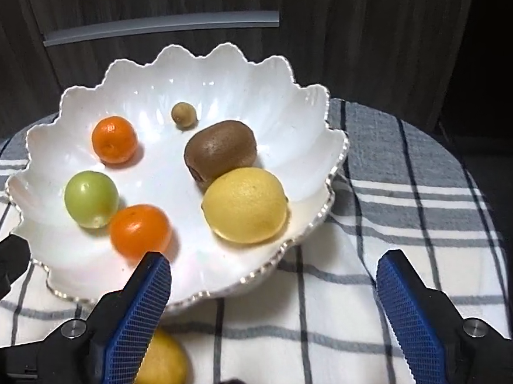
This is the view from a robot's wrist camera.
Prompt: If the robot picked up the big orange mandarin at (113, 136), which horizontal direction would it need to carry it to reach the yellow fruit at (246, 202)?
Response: right

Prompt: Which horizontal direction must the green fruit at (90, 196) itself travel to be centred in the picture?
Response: right

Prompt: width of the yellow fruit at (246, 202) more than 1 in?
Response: yep

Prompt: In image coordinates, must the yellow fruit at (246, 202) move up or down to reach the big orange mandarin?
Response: up

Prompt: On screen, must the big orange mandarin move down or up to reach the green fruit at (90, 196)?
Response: down

